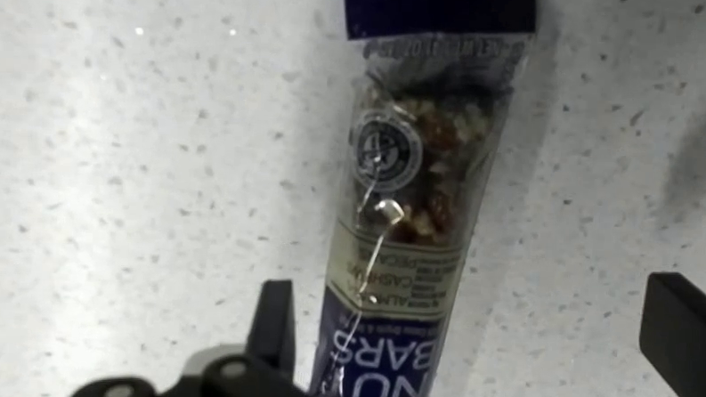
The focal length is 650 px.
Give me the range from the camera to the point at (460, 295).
About 20cm
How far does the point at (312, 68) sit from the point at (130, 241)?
About 7cm
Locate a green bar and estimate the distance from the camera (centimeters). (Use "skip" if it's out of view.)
skip
